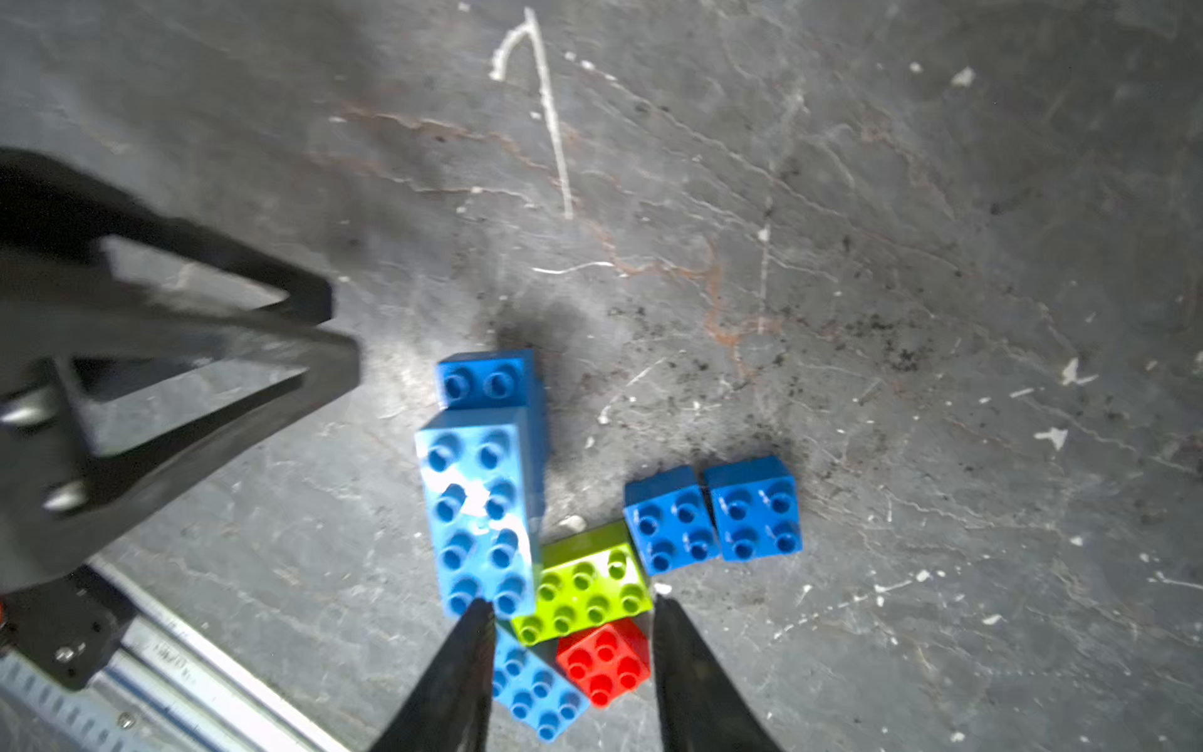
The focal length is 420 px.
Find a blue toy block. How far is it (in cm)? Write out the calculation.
Position in the image: (666, 512)
Endpoints: (630, 533), (706, 509)
Size in pixels = sqrt((706 - 630)^2 + (533 - 509)^2) = 80 px
True size: about 3.2 cm
Distance from the camera = focal length * true size / size in pixels = 420 * 3.2 / 80 = 16.8 cm
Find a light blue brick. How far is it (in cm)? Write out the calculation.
Position in the image: (532, 690)
Endpoints: (507, 707), (546, 662)
Size in pixels = sqrt((546 - 507)^2 + (707 - 662)^2) = 60 px
True size: about 2.7 cm
Distance from the camera = focal length * true size / size in pixels = 420 * 2.7 / 60 = 18.9 cm
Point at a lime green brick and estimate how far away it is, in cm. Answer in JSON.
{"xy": [595, 581], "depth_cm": 18.3}
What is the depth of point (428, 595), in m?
0.216
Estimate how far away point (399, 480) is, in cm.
20.3
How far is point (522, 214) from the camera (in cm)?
17.0
